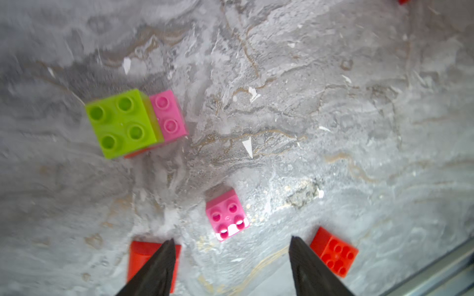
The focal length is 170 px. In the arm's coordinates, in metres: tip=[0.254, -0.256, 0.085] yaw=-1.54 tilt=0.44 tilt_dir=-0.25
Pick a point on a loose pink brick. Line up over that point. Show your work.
Loose pink brick: pixel (227, 215)
Where the gripper would land: (225, 210)
Offset right in the image ~ 0.003 m
Offset up in the image ~ -0.005 m
Image right, in the arm's axes = (cos(yaw), sin(yaw)) = (cos(-1.54), sin(-1.54)) = (0.031, -1.000)
Image up, in the arm's axes = (-sin(yaw), cos(yaw)) = (1.000, 0.031)
Move = offset right * image right + offset up * image up = 0.003 * (0.031, -1.000) + (-0.005) * (1.000, 0.031) = (-0.005, -0.003) m
Target = tip + move = (0.254, -0.256) + (-0.005, -0.003) = (0.249, -0.259) m
Length of the move = sqrt((-0.005)**2 + (-0.003)**2) = 0.006 m
Lined up before the move (within 0.02 m)? 0.006 < 0.02, so yes
